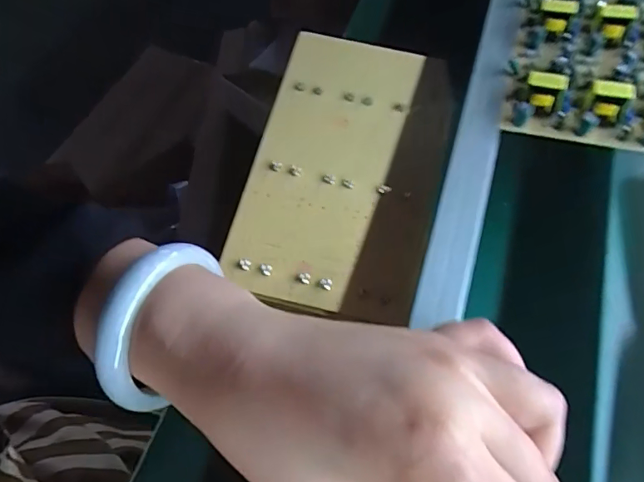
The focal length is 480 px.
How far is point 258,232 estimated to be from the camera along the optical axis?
28.3 cm

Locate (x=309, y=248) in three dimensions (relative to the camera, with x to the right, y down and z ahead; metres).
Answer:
(-0.008, 0.004, 0.281)

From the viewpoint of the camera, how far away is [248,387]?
0.519ft

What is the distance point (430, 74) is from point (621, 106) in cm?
12.8

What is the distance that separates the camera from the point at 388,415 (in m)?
0.14

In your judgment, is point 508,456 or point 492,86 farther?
point 492,86

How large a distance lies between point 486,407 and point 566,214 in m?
0.23

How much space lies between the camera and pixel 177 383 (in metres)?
0.17

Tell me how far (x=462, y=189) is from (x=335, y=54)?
0.491 ft

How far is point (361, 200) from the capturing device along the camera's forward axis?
0.985 feet

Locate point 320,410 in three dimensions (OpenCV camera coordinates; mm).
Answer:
(0, 52, 148)

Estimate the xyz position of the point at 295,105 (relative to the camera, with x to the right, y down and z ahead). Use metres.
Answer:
(-0.018, -0.093, 0.333)

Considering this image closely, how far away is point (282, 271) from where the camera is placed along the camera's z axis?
273 mm

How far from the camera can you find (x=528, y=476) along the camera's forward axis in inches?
5.94

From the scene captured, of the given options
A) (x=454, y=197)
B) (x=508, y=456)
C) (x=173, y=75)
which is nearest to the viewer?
(x=508, y=456)

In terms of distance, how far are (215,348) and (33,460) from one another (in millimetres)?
261

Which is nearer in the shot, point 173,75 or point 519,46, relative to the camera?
point 519,46

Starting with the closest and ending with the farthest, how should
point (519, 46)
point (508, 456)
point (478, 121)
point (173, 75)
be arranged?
1. point (508, 456)
2. point (478, 121)
3. point (519, 46)
4. point (173, 75)

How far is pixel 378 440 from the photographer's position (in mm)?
138

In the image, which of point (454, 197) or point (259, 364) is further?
point (454, 197)

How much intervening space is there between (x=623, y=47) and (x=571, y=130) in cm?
7.2

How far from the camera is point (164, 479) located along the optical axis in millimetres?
252

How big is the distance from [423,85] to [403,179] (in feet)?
0.29
